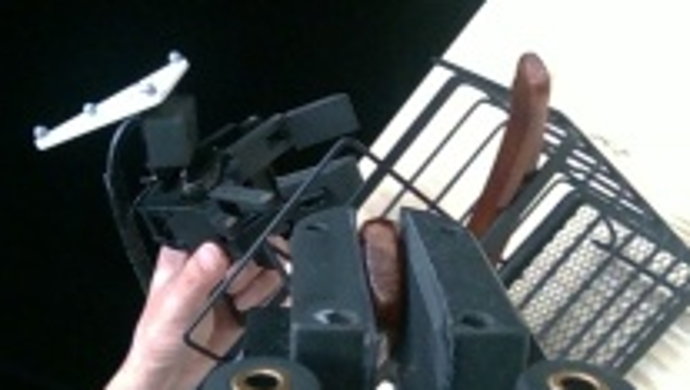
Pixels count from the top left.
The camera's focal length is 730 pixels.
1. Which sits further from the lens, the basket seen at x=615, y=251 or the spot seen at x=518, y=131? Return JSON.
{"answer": "basket"}
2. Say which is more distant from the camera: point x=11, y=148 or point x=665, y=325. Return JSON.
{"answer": "point x=11, y=148"}
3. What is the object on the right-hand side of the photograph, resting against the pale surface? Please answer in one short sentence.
It is a black wire basket or rack with a mesh section.
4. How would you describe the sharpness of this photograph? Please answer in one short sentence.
The photograph is rather soft and blurry, with little fine detail.
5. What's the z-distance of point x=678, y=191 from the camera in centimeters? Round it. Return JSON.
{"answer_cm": 35}
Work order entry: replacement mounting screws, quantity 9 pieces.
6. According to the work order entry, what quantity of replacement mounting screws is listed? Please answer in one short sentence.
The work order lists 9 pieces.
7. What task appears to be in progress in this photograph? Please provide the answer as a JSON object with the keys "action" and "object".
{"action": "gripping or positioning between the gripper's jaws", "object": "a brown, elongated item"}
